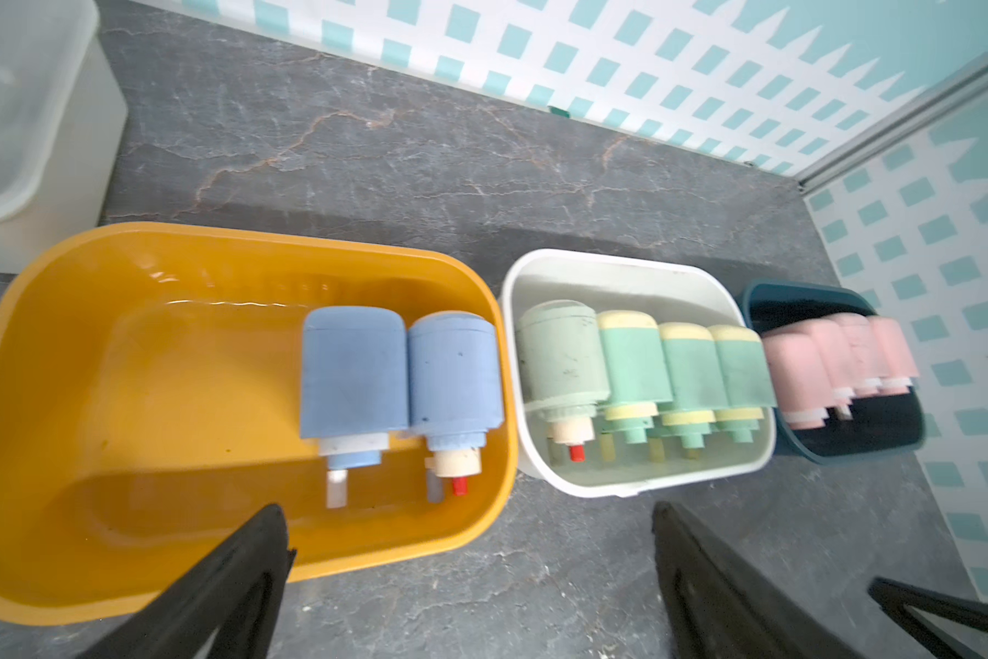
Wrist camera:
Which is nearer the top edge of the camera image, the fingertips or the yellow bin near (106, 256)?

The yellow bin near (106, 256) is nearer the top of the camera image than the fingertips.

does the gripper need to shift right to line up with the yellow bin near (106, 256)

no

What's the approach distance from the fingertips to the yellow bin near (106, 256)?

Something like 12.0 cm.

